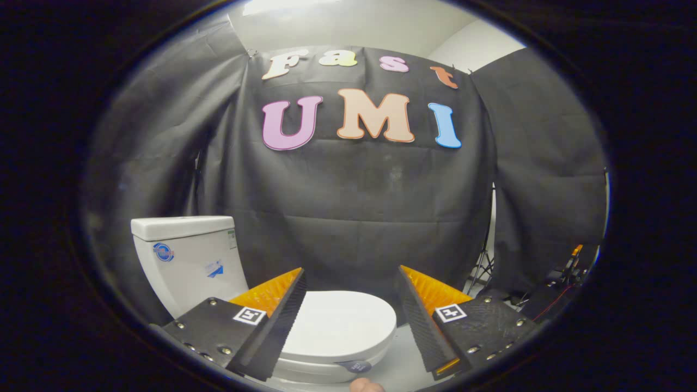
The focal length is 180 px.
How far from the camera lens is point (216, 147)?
2.235 feet

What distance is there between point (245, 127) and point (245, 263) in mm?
822

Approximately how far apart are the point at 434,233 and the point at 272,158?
849 millimetres

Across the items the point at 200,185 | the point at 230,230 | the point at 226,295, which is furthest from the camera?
the point at 200,185

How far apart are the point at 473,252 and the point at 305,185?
922 mm

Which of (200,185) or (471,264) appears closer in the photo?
(200,185)

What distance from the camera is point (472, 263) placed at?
2.461 ft

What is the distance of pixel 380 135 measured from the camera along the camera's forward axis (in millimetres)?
763

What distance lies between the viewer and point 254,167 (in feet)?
2.489

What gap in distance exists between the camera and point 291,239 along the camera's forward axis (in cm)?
74.0

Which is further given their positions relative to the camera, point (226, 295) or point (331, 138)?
point (331, 138)

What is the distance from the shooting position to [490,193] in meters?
0.762

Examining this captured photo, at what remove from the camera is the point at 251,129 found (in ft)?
2.515

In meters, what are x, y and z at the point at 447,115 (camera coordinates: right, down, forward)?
(0.519, -0.551, 0.771)

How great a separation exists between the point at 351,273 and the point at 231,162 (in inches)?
33.46

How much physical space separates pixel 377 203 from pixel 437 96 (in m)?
0.820

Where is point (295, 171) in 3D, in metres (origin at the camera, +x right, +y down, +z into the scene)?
(-0.257, -0.163, 0.758)

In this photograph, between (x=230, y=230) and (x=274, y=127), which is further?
(x=274, y=127)

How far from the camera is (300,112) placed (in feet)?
2.501

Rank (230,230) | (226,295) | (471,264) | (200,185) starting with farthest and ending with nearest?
(471,264), (200,185), (230,230), (226,295)

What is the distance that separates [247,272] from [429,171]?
3.465ft

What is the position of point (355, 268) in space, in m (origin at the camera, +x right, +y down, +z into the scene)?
(0.010, 0.326, 0.726)

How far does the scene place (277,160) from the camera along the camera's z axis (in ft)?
2.501
